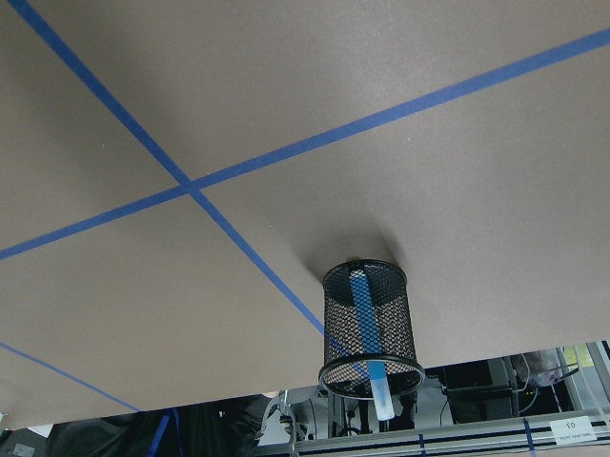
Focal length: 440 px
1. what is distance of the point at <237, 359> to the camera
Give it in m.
About 0.580 m.
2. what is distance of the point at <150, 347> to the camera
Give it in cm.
About 56.2 cm.
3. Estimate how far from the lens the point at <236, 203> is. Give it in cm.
About 35.3 cm.
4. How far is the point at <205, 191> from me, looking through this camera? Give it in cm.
About 34.3 cm.
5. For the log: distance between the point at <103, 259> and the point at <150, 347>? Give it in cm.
About 19.2 cm.
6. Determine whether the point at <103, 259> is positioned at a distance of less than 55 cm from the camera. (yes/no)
Yes.
